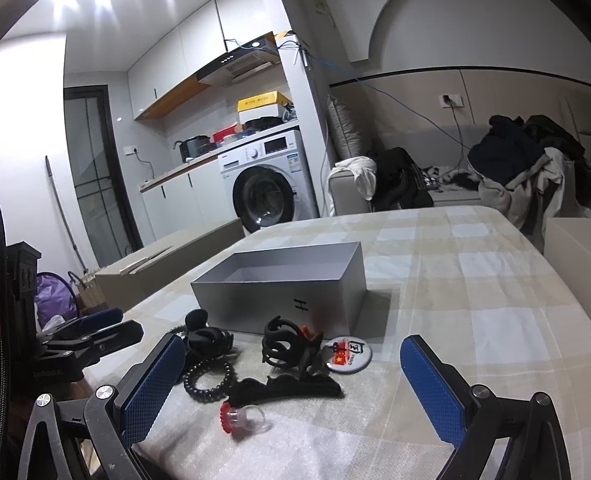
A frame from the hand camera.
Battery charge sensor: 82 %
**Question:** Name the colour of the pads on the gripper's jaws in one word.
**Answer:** Blue

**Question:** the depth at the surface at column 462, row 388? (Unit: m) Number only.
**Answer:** 0.06

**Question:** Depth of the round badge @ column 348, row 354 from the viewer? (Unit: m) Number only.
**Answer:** 0.20

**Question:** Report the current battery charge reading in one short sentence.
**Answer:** The battery charge is at 82 %.

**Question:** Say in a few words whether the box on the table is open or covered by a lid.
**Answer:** Open, with no lid on

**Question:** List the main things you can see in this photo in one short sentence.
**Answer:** A grey box, black hair clips, a round badge, a checked tablecloth, a washing machine, a sofa with clothes on it and white cabinets are in view.

